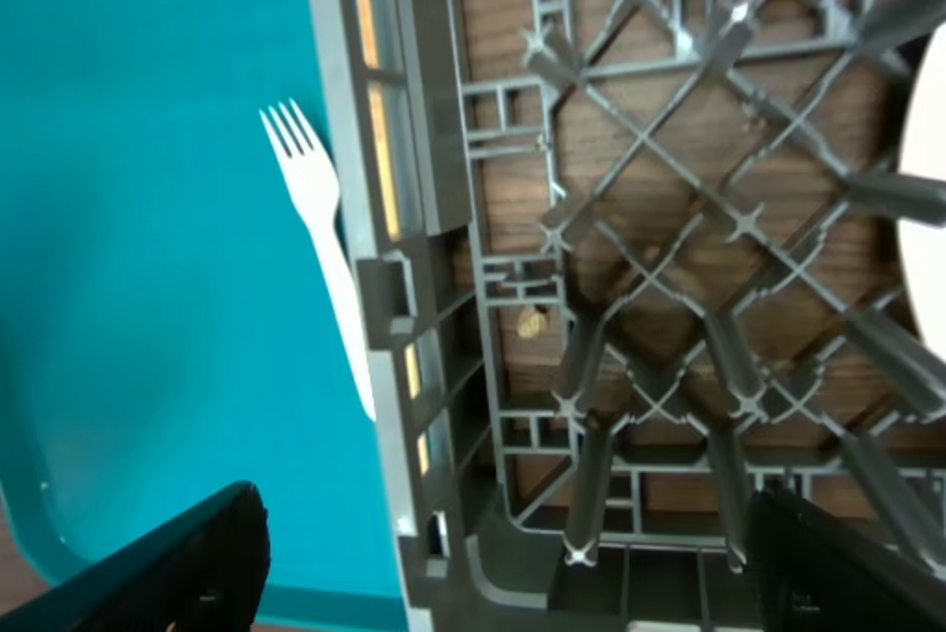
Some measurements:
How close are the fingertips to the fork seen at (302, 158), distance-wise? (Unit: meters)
approximately 0.228 m
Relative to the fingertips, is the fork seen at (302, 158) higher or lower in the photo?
higher
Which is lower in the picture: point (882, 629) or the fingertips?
point (882, 629)
